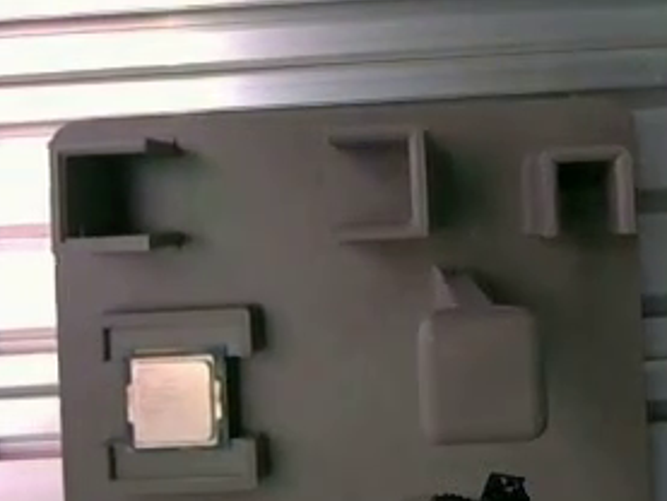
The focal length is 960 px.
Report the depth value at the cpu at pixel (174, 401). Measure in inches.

Relative to the camera, the cpu at pixel (174, 401) sits at a depth of 14.0in.

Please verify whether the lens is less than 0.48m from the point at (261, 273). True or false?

True

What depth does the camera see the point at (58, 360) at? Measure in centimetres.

The distance between the lens and the point at (58, 360) is 37.3cm.

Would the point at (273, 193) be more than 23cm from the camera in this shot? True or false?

True

